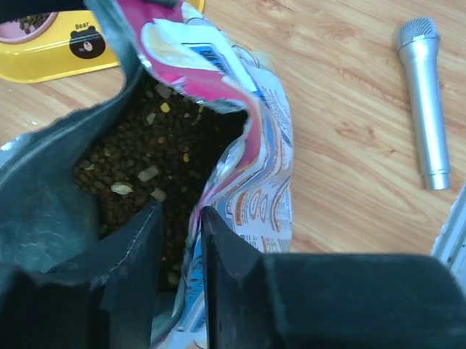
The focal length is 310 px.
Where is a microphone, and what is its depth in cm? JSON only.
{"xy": [419, 36], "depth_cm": 41.0}
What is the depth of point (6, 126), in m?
0.475
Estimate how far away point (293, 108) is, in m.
0.452
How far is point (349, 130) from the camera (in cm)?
44.2
